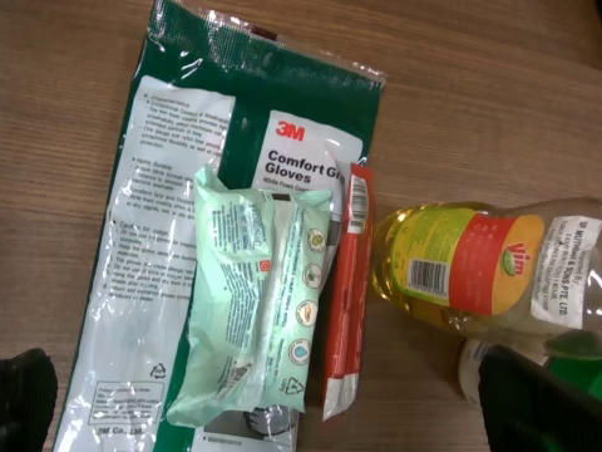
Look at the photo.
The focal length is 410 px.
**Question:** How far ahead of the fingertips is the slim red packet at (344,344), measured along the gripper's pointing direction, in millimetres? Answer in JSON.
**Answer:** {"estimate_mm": 107}

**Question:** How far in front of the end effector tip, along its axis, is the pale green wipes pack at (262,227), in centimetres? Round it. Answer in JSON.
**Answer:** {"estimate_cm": 10}

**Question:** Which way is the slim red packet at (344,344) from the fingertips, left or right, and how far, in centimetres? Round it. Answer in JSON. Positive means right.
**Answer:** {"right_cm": 4}

